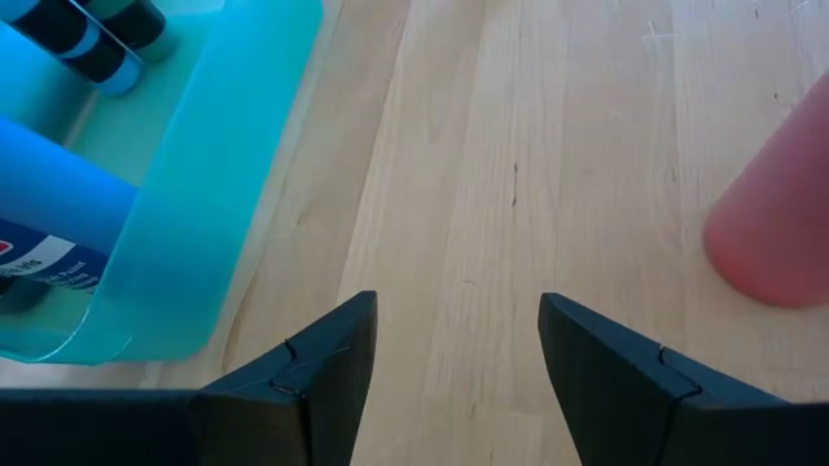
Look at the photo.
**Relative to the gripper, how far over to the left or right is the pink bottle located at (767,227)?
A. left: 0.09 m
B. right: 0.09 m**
B. right: 0.09 m

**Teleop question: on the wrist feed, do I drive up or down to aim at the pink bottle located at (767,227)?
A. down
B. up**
B. up

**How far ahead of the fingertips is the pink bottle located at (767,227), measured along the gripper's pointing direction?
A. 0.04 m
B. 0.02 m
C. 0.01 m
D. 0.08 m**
B. 0.02 m

